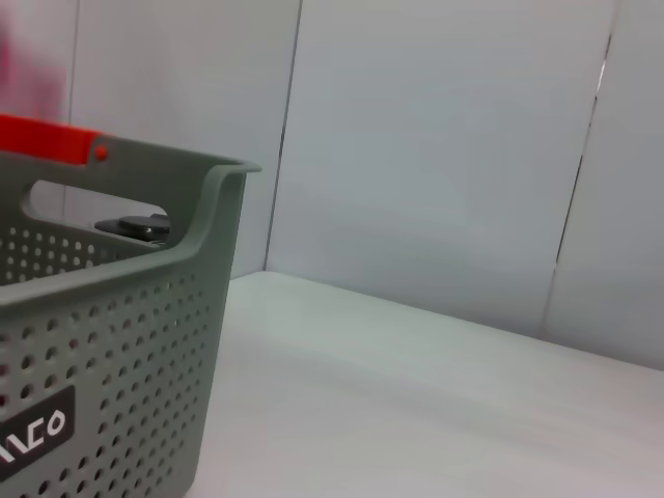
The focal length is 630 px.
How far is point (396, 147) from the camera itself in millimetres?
839

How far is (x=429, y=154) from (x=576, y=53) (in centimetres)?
20.7

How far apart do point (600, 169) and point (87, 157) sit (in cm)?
60.6

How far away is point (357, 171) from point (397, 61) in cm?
15.1

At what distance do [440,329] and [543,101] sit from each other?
0.305 m

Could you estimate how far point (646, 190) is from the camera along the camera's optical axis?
2.482 ft

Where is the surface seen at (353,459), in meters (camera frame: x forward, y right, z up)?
(0.433, 0.019, -0.141)

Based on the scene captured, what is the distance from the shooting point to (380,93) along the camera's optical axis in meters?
0.835

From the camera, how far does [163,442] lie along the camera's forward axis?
0.306m

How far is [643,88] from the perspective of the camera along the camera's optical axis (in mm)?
742

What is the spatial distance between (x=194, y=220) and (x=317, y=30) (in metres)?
0.629

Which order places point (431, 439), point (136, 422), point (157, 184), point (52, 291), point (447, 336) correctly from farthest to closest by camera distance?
point (447, 336) → point (431, 439) → point (157, 184) → point (136, 422) → point (52, 291)

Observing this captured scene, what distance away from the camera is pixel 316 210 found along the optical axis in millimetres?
886

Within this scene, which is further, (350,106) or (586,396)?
(350,106)

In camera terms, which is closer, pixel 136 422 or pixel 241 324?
pixel 136 422

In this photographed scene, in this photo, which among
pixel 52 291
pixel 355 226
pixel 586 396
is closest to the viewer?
pixel 52 291

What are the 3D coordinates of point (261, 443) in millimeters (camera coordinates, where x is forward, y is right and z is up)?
(435, -43, -130)

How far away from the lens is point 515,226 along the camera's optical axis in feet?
2.652

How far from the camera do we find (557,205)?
0.789 metres

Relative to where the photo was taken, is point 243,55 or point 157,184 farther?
point 243,55

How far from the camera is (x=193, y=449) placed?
346 millimetres

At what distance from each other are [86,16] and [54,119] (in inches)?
3.58

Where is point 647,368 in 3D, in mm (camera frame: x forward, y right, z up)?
(756, 381, -137)
